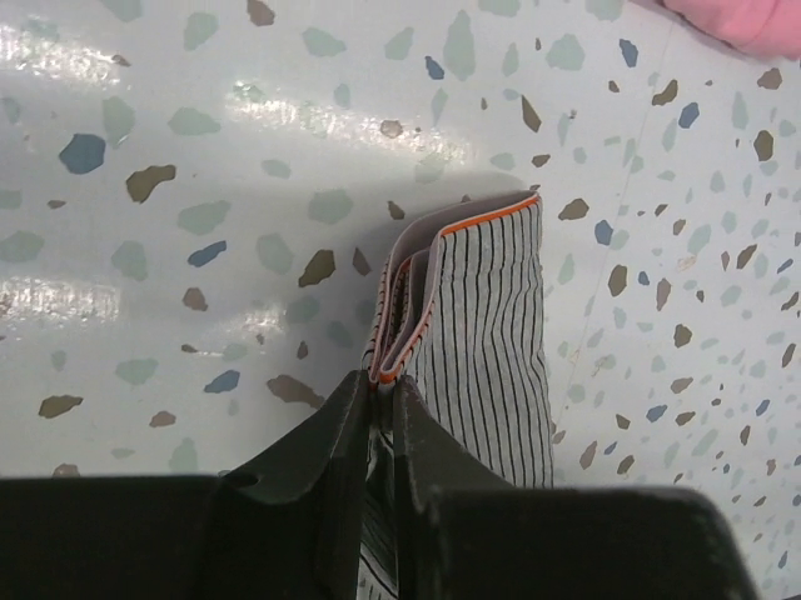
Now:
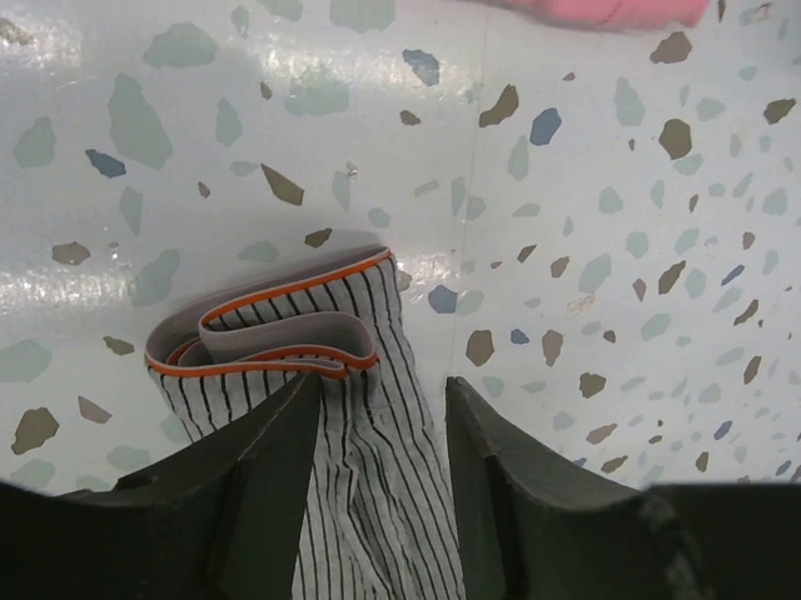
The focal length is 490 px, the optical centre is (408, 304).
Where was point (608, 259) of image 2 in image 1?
[709, 229]
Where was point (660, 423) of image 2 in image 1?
[721, 387]
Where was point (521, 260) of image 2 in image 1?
[656, 214]
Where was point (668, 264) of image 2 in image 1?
[746, 244]
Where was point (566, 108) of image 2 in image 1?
[703, 104]
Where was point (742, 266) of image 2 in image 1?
[792, 260]
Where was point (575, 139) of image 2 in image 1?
[704, 129]
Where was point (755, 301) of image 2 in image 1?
[796, 293]
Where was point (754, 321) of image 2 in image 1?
[794, 311]
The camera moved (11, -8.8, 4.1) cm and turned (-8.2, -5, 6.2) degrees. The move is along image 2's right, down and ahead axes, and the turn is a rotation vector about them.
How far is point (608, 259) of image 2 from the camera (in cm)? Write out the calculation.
In image 1: (709, 229)
Lens distortion: small
Without the rotation = (709, 229) rotated by (8.2, 5, -6.2) degrees = (770, 110)
Shift in x = 770 − 608 = 162 px
Pixels from centre = 770 − 408 = 362 px
Depth = (focal length × move right − pixels from centre × move ahead) ÷ shift = (490 × 11 − 362 × 4.1) ÷ 162 = (5390 − 1484.2) ÷ 162 = 3905.8 ÷ 162 = 24.1 cm
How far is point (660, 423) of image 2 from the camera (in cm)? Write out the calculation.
In image 1: (721, 387)
Lens distortion: small
Without the rotation = (721, 387) rotated by (8.2, 5, -6.2) degrees = (785, 281)
Shift in y = 281 − 423 = -142 px
Pixels from centre = 281 − 304 = -23 px
Depth = (focal length × move down − pixels from centre × move ahead) ÷ shift = (490 × (-8.8) − (-23) × 4.1) ÷ (-142) = (-4312 − (-94.3)) ÷ (-142) = -4217.7 ÷ (-142) = 29.7 cm
